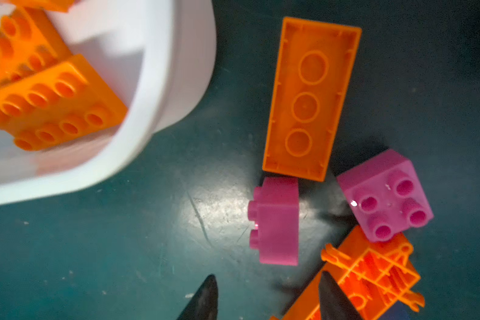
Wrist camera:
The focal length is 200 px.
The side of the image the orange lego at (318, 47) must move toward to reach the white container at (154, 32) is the left.
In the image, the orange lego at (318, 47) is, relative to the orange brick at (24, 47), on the right.
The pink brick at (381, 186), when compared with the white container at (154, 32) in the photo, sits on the right.
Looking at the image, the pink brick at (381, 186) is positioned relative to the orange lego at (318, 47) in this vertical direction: down.
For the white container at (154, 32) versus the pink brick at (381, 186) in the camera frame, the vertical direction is up.
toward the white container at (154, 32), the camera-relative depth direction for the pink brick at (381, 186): closer
